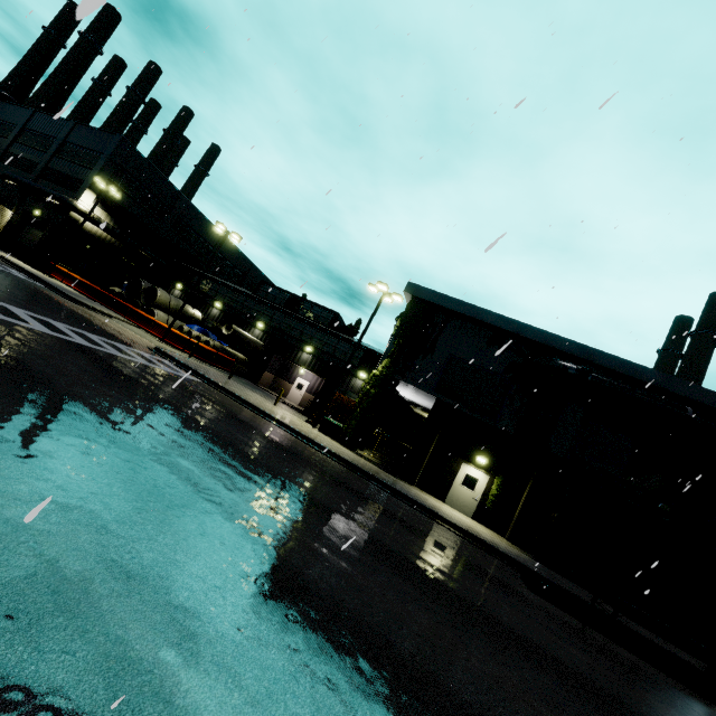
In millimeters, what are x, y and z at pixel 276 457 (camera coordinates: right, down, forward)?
(-2575, 3144, 11367)

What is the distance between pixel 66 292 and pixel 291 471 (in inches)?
980

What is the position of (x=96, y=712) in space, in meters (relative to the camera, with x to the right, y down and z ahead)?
(-1.68, 2.28, 2.31)

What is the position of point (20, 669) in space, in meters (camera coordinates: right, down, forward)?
(-2.19, 2.02, 2.32)

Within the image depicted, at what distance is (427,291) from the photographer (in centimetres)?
2153

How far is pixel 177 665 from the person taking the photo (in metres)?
2.90

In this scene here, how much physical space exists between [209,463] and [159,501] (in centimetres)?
258

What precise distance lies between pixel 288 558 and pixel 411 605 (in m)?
2.35

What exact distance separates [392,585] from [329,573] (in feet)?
4.83

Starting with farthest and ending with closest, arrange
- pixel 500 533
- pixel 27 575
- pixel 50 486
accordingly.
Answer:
pixel 500 533, pixel 50 486, pixel 27 575

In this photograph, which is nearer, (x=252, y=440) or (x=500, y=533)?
(x=252, y=440)

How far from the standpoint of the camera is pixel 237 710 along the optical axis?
110 inches

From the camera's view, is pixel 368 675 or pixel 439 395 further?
pixel 439 395

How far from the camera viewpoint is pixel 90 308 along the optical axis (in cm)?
2469

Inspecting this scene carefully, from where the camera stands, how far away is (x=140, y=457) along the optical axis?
6.29 metres

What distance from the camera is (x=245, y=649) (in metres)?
3.40

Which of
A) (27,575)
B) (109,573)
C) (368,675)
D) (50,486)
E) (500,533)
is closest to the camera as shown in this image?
(27,575)

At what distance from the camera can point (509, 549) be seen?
15336 mm

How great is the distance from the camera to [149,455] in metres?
6.52

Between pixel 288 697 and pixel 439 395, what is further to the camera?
pixel 439 395

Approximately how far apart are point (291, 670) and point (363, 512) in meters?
6.93

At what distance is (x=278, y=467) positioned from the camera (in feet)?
33.7

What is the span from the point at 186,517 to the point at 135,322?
2838cm
